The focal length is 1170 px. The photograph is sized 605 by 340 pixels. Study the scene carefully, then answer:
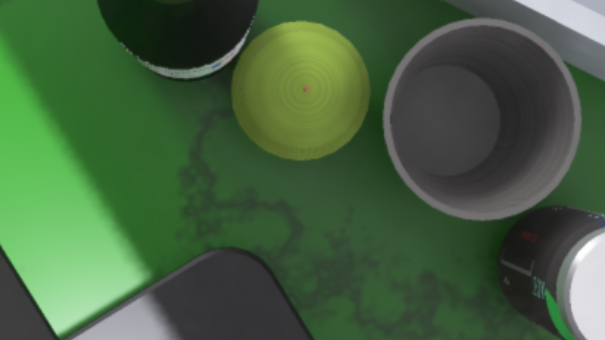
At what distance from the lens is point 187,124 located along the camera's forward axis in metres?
0.570

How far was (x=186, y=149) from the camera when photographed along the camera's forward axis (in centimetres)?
57.0

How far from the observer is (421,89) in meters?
0.574

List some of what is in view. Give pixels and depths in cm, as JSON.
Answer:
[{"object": "cup", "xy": [482, 119], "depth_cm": 57.7}, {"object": "jar", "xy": [596, 281], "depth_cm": 47.5}]

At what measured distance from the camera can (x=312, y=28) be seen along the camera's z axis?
0.528 meters

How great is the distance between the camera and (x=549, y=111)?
523 millimetres

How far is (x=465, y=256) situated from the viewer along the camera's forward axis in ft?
1.912
